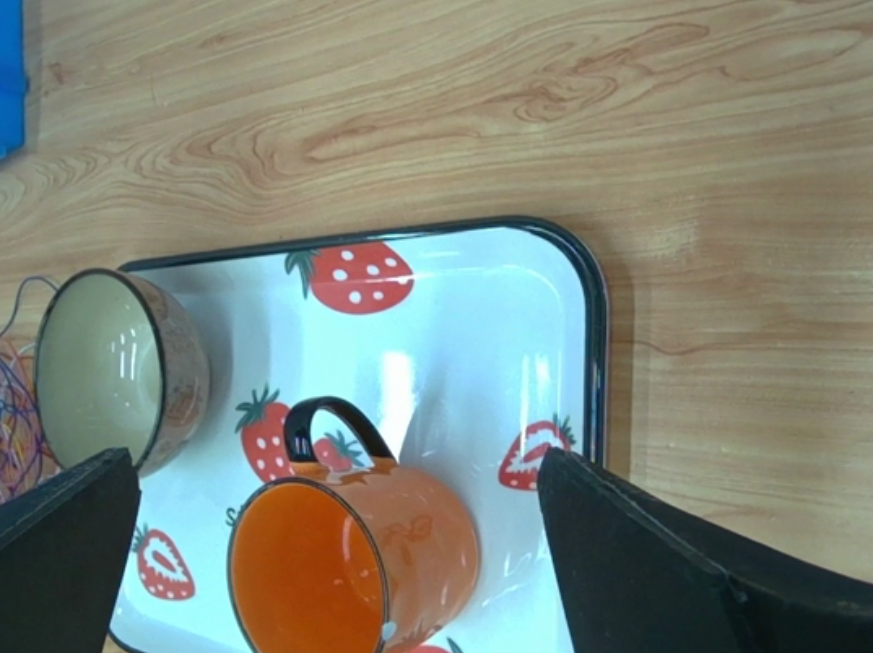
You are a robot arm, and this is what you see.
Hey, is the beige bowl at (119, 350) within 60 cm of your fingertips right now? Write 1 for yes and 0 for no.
1
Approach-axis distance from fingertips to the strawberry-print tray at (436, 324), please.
159 mm.
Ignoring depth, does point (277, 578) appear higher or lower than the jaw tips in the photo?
Lower.
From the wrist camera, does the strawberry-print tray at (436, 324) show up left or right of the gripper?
Right.
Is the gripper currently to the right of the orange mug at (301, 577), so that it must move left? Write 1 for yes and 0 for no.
1
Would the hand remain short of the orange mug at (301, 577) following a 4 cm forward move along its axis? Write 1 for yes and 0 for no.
1
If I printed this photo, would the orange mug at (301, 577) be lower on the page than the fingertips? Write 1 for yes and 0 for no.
1.
